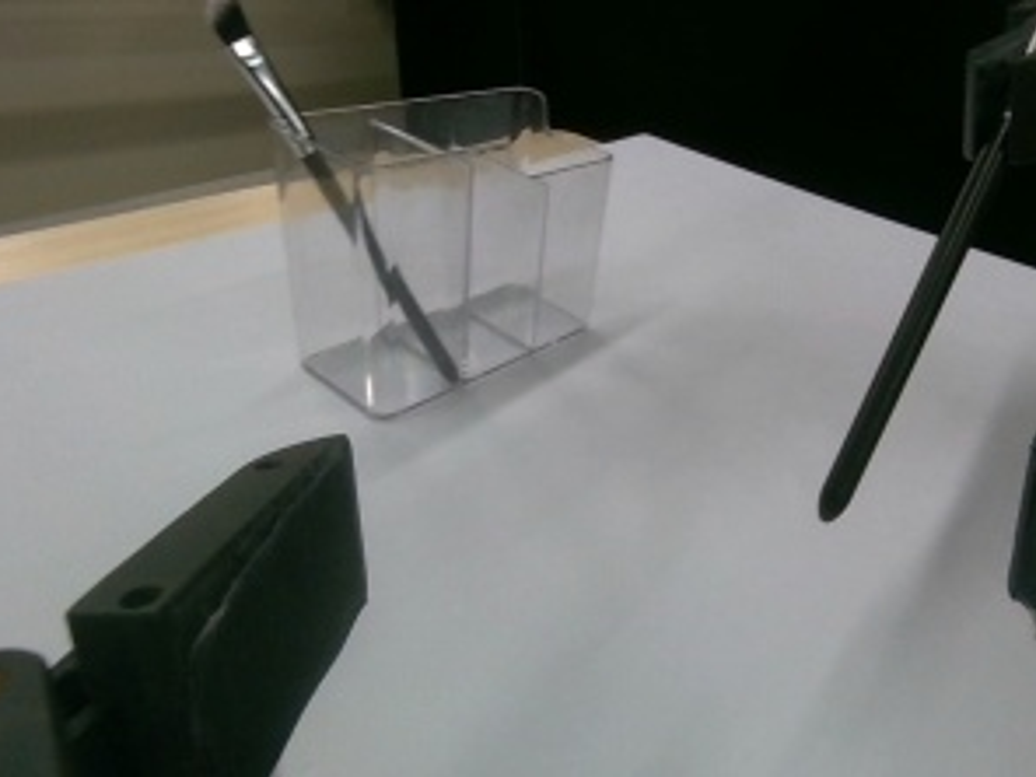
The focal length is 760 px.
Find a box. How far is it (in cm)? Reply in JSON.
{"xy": [449, 246], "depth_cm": 27.9}
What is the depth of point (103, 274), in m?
0.356
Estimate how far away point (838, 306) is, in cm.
44.1
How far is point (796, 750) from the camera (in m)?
0.207
